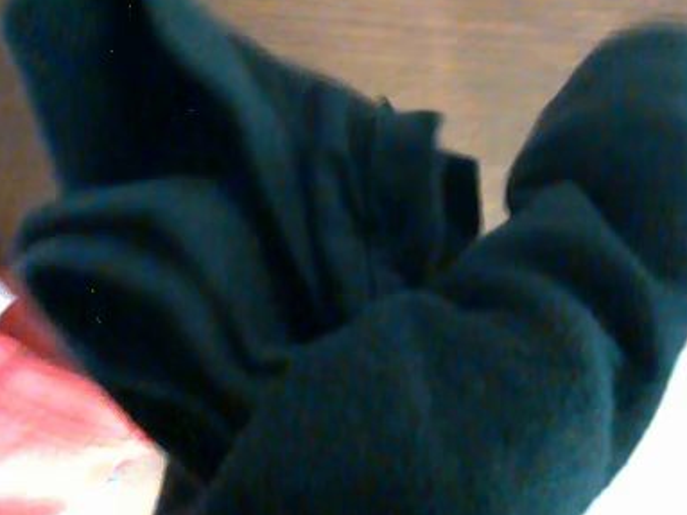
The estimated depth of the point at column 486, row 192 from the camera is 31.0 centimetres.
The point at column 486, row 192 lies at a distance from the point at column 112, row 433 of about 21.2 centimetres.
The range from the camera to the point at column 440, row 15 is 29.8 centimetres.
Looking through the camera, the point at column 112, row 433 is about 24.0 centimetres away.
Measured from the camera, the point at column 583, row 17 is 30.2 centimetres away.
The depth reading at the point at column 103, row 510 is 31.9 centimetres.
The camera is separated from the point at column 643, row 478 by 33.9 centimetres.
